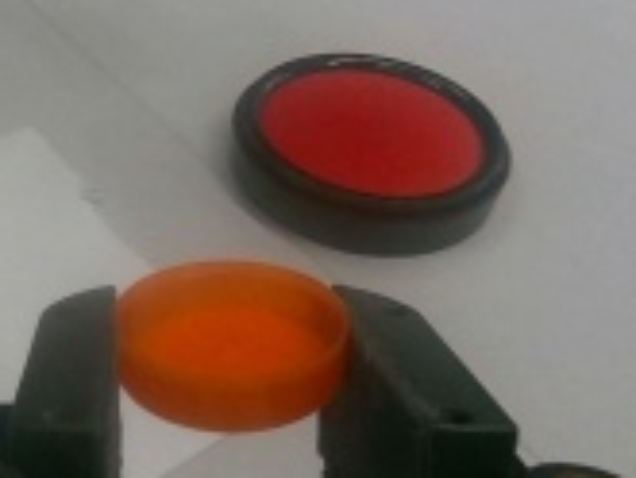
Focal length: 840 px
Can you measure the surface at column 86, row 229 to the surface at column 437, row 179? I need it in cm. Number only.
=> 8.3
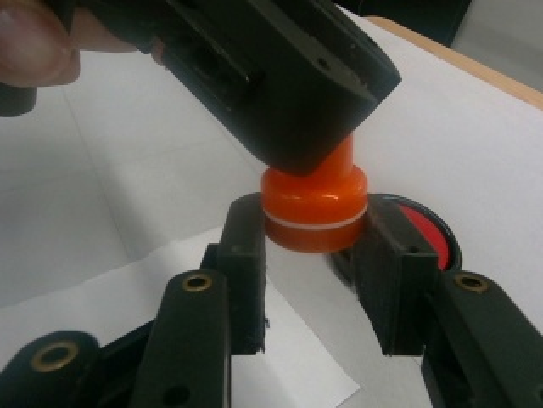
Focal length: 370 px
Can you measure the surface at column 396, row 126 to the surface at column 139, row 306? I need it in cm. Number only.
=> 23.6
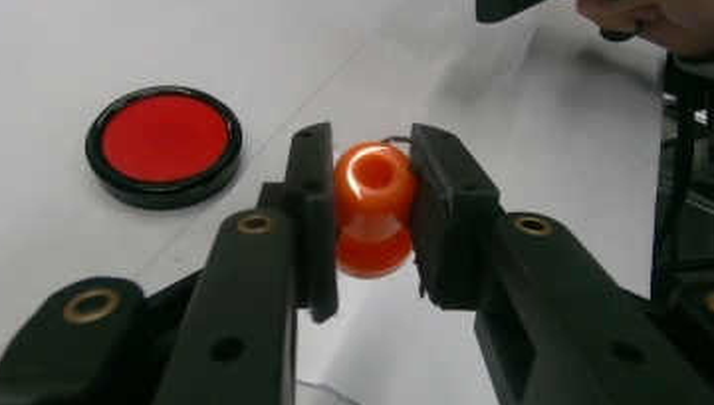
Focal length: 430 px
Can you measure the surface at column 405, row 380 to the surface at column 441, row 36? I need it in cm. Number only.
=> 24.2
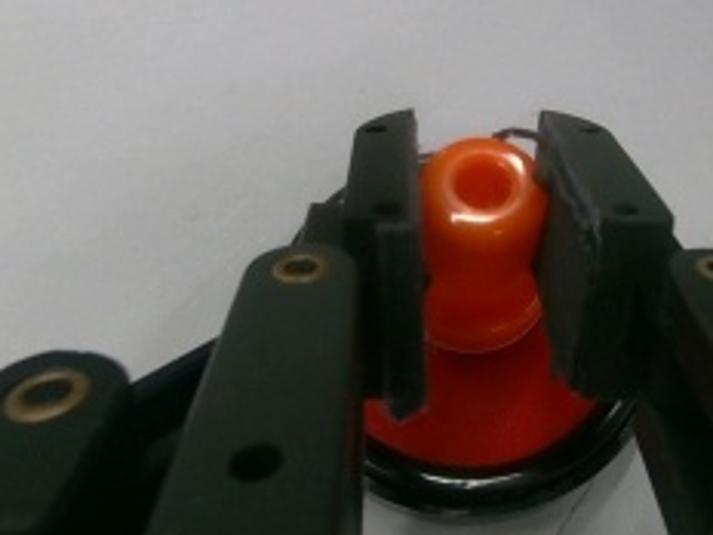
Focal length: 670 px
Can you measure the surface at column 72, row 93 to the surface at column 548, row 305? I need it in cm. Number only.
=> 13.1
